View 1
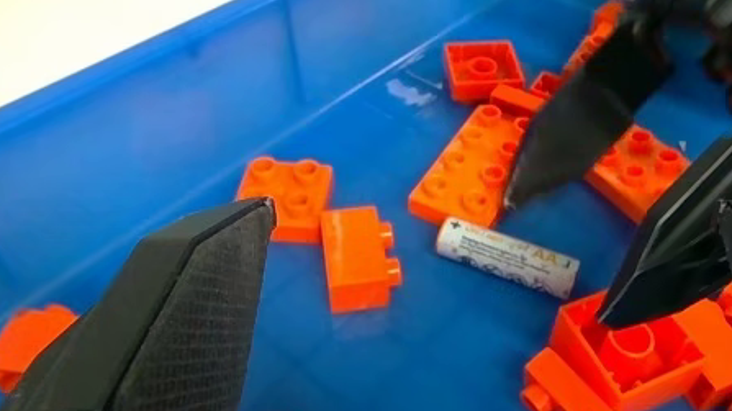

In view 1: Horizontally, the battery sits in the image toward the right.
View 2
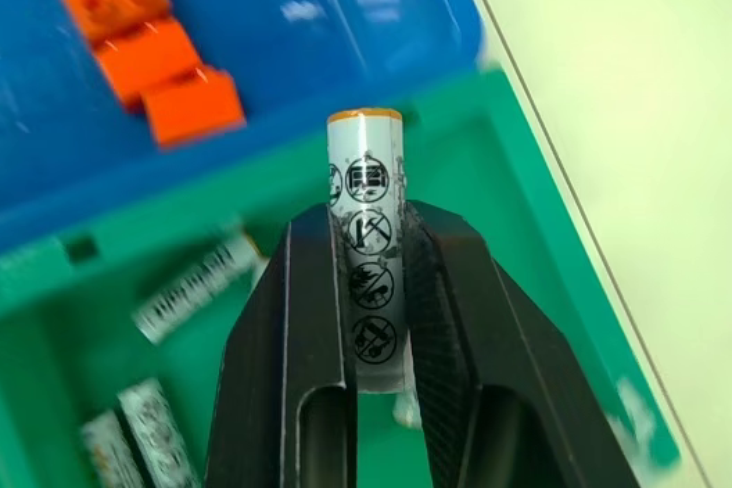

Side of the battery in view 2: left.
